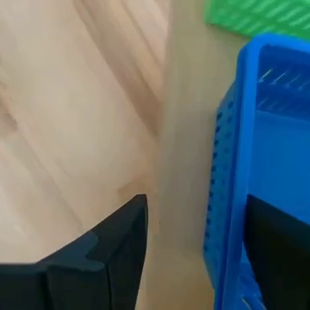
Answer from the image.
Along the gripper's pointing direction, the shelf board at (182, 173) lies ahead of the fingertips by 5.2 cm.
Measured sideways from the fingers, the position of the shelf board at (182, 173) is 0.4 cm left.
